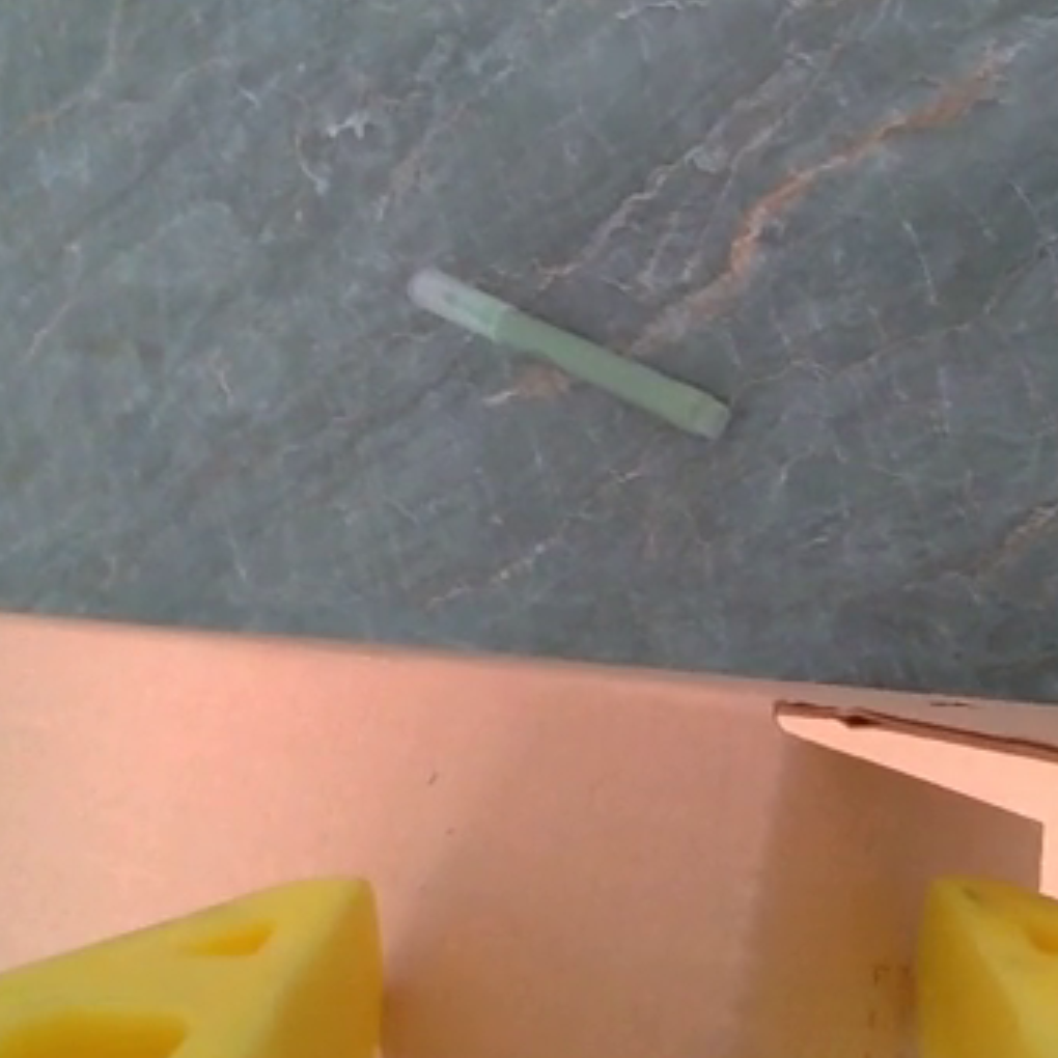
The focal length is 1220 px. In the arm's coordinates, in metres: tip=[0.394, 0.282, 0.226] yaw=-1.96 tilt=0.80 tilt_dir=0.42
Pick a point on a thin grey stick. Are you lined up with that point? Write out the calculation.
Thin grey stick: at (567, 353)
Where the gripper would land, going straight down: (649, 929)
Error right in the image ≈ -0.168 m
Error up in the image ≈ 0.086 m
Image right, in the arm's axes = (cos(yaw), sin(yaw)) = (cos(-1.96), sin(-1.96)) = (-0.379, -0.925)
Image up, in the arm's axes = (-sin(yaw), cos(yaw)) = (0.925, -0.379)
Move = error right * image right + error up * image up = -0.168 * (-0.379, -0.925) + 0.086 * (0.925, -0.379) = (0.143, 0.123) m
Goal = tip + move = (0.394, 0.282) + (0.143, 0.123) = (0.537, 0.405) m
Length of the move = sqrt(0.143^2 + 0.123^2) = 0.189 m
Lined up (within 0.02 m)? 0.189 >= 0.02, so no
